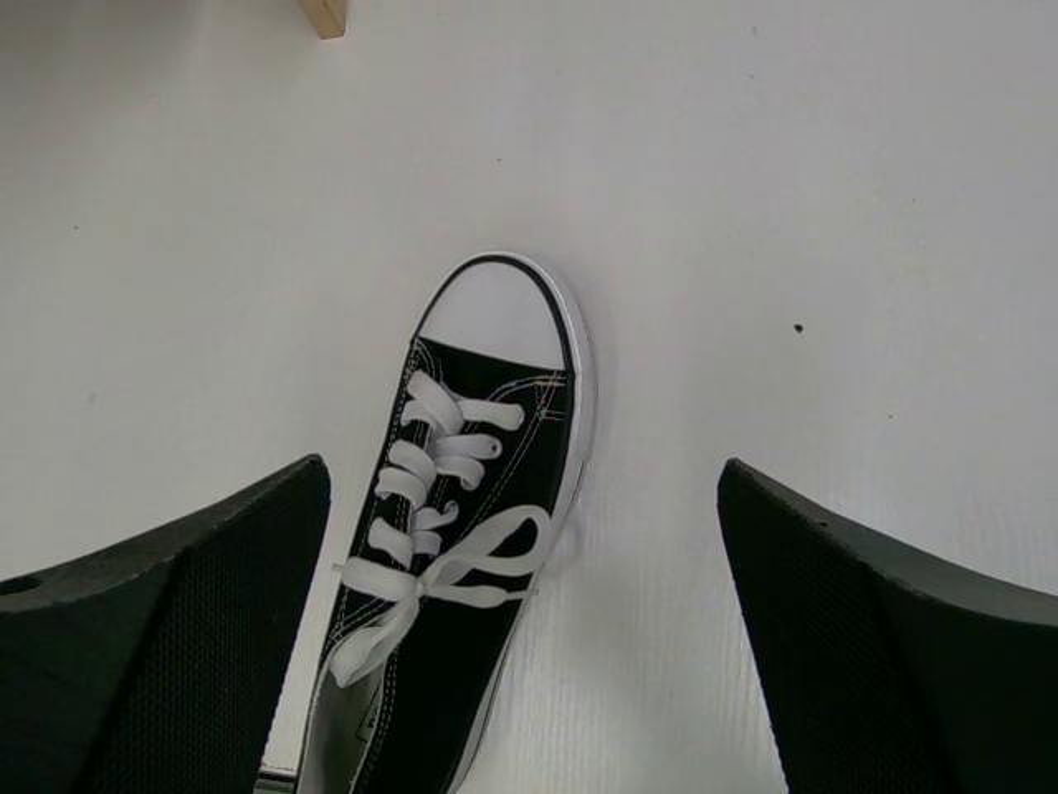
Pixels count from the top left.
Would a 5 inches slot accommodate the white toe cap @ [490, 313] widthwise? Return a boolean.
true

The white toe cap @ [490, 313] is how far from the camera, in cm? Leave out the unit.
28.5

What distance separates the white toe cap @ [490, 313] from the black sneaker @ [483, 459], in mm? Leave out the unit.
65

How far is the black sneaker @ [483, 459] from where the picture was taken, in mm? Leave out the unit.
267

